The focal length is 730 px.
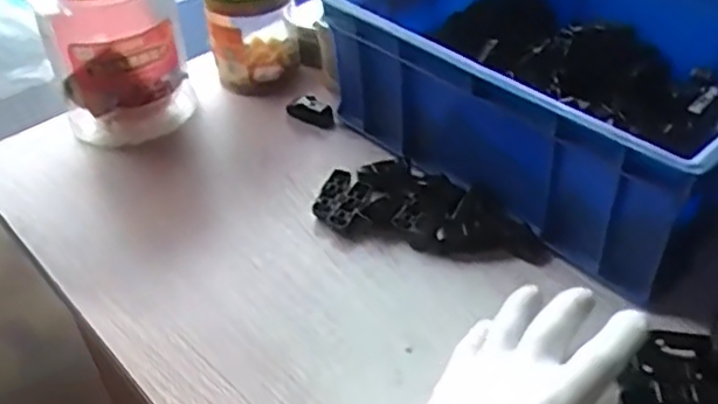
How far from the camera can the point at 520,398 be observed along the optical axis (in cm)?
38.4

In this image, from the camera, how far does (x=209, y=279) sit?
0.54 meters

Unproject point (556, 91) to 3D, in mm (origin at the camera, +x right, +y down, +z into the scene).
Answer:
(174, -98, 645)

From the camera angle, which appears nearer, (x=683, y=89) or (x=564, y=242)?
(x=564, y=242)

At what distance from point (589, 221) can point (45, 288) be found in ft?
2.95

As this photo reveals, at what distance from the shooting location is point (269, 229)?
583 millimetres

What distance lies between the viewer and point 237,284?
53.1 centimetres

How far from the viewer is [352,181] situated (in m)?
0.59

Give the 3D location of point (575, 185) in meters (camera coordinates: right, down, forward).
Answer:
(0.150, -0.012, 0.505)

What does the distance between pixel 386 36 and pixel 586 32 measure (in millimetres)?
224

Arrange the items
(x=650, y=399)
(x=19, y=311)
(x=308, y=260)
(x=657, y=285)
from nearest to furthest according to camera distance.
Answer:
(x=650, y=399), (x=657, y=285), (x=308, y=260), (x=19, y=311)

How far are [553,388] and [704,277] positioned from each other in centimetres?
27.5

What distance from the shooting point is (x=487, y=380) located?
1.321 ft

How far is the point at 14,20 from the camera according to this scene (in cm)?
93.4

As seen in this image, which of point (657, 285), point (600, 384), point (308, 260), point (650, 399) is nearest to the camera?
point (600, 384)

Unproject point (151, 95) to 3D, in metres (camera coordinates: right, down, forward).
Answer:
(-0.190, -0.098, 0.667)

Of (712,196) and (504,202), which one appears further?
(504,202)

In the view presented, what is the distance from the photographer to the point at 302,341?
494mm

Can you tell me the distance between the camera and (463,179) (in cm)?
59.9

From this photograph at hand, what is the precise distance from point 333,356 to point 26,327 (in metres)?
0.84

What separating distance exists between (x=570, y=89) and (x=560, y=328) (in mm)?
292

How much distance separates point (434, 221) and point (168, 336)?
212mm

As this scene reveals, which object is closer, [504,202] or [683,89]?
[504,202]
